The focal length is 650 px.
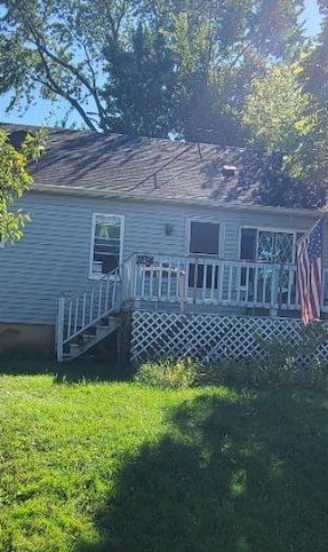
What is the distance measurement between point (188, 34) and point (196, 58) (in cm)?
113

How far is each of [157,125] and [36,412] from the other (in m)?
26.6

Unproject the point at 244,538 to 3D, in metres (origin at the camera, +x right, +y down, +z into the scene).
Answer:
(0.54, 1.74, 4.11)

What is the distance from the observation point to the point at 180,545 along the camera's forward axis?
3.99m

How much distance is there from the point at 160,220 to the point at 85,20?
2077 centimetres

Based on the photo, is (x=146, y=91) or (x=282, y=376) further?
(x=146, y=91)

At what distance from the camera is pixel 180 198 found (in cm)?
1482

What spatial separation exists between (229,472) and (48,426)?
1.80 meters

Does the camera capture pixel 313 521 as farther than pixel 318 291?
No

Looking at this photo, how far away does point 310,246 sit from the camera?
11.0m

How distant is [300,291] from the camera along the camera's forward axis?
11152 mm

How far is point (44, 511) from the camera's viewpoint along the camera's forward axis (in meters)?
4.29

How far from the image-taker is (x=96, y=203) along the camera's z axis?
14573 mm

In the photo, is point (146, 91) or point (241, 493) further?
point (146, 91)

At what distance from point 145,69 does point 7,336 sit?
21023 millimetres

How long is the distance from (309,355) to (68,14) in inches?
1042

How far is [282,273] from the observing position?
13.1 metres

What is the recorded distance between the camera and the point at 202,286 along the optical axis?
1278 centimetres

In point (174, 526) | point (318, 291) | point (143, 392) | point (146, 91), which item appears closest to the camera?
point (174, 526)

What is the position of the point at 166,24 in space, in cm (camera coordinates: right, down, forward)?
(2, -1168, 3367)

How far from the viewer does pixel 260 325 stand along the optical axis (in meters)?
12.0

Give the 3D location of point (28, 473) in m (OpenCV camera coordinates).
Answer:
(-1.06, 1.54, 4.84)

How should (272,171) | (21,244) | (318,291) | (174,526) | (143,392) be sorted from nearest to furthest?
(174,526), (143,392), (318,291), (21,244), (272,171)
